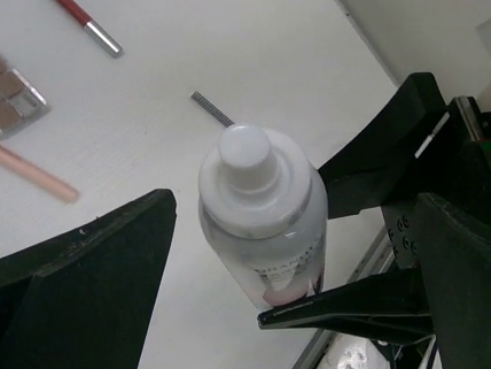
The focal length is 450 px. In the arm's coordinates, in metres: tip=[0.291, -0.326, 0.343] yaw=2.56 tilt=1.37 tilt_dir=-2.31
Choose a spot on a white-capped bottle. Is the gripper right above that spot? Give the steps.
White-capped bottle: pixel (263, 207)
Spot straight below the gripper: (292, 199)
Offset right in the picture ≈ -0.016 m
Offset up in the picture ≈ -0.008 m
Picture right, in the arm's axes = (cos(yaw), sin(yaw)) = (cos(2.56), sin(2.56)) = (-0.836, 0.549)
Picture up, in the arm's axes = (-sin(yaw), cos(yaw)) = (-0.549, -0.836)
Move = offset right * picture right + offset up * picture up = -0.016 * (-0.836, 0.549) + (-0.008) * (-0.549, -0.836) = (0.018, -0.002) m
Goal = tip + move = (0.291, -0.326) + (0.018, -0.002) = (0.309, -0.328) m
Distance to move = sqrt(0.018^2 + (-0.002)^2) = 0.018 m
Lined up (within 0.02 m)? 0.018 < 0.02, so yes
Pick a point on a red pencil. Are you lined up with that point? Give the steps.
Red pencil: pixel (90, 25)
Spot straight below the gripper: (292, 199)
Offset right in the picture ≈ -0.045 m
Offset up in the picture ≈ 0.248 m
Picture right, in the arm's axes = (cos(yaw), sin(yaw)) = (cos(2.56), sin(2.56)) = (-0.836, 0.549)
Picture up, in the arm's axes = (-sin(yaw), cos(yaw)) = (-0.549, -0.836)
Move = offset right * picture right + offset up * picture up = -0.045 * (-0.836, 0.549) + 0.248 * (-0.549, -0.836) = (-0.099, -0.232) m
Goal = tip + move = (0.291, -0.326) + (-0.099, -0.232) = (0.192, -0.558) m
Distance to move = sqrt((-0.099)^2 + (-0.232)^2) = 0.252 m
Lined up (within 0.02 m)? 0.252 >= 0.02, so no
